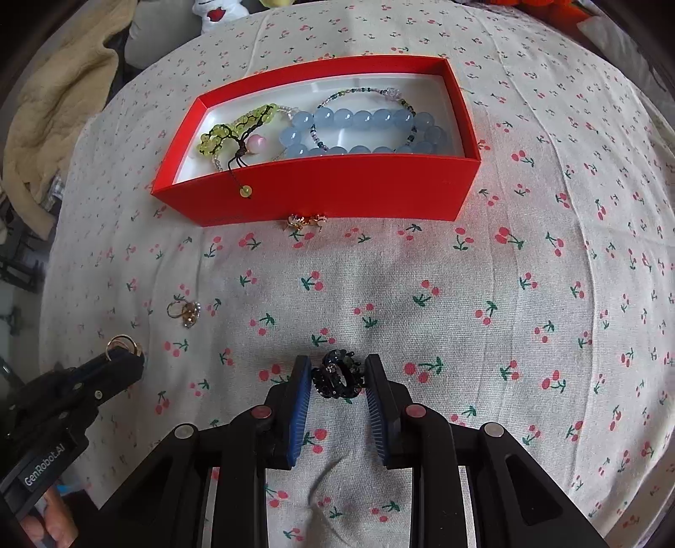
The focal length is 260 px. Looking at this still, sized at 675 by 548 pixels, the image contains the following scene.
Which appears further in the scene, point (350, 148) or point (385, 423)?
point (350, 148)

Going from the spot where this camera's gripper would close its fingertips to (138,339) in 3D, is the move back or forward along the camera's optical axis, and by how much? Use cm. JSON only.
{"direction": "forward", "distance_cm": 2.3}

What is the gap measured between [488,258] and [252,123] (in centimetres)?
16.0

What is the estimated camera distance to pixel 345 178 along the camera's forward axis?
0.108 meters

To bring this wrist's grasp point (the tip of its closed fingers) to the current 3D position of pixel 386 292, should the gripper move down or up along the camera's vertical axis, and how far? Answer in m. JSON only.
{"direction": "up", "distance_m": 0.038}

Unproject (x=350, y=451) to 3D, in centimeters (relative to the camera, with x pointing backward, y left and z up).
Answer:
(-11.4, -0.6, -7.8)

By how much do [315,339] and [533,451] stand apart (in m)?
0.139

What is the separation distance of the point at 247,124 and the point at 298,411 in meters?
0.163

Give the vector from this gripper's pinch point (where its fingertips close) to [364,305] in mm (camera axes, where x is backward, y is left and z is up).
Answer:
(-1, -12, 32)

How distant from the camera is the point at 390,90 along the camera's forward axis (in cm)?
11.7

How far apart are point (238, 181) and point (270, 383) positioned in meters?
0.106

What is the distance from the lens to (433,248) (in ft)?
0.428

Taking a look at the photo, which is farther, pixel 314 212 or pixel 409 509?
pixel 314 212

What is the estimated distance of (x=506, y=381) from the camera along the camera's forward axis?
0.106 metres

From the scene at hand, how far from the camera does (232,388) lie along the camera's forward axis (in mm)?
135

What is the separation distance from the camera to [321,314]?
134 mm

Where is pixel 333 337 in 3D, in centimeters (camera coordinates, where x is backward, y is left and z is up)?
(-13.1, 0.3, -2.0)

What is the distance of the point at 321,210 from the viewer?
139 mm

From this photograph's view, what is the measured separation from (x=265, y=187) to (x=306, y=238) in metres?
0.039

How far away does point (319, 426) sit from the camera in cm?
12.1

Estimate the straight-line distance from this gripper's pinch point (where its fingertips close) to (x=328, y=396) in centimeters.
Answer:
1.7

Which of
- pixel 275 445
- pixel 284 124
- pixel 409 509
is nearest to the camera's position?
pixel 275 445

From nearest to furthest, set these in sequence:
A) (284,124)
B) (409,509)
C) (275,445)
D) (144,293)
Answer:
(275,445) → (409,509) → (284,124) → (144,293)

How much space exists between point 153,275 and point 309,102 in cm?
16.4

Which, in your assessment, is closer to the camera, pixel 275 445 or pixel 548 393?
pixel 275 445

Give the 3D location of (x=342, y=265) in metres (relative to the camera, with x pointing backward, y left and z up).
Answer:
(-0.137, -0.002, 0.017)

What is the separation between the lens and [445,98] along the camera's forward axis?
0.105 m
